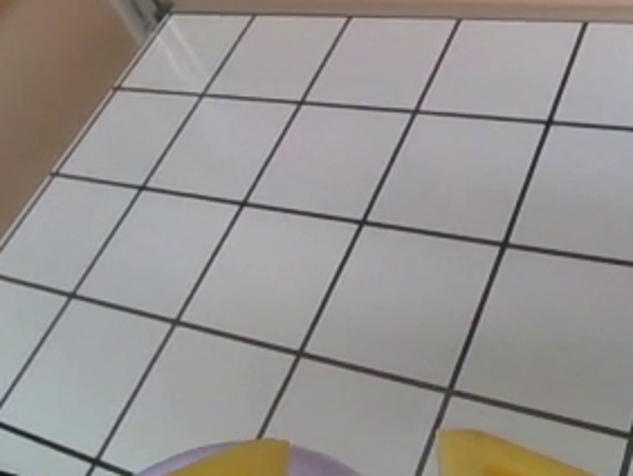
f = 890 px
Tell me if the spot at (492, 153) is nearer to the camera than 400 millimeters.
No
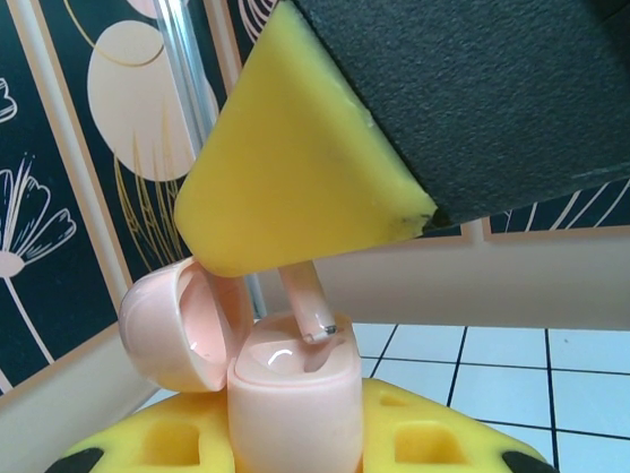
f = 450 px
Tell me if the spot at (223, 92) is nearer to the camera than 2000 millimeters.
Yes
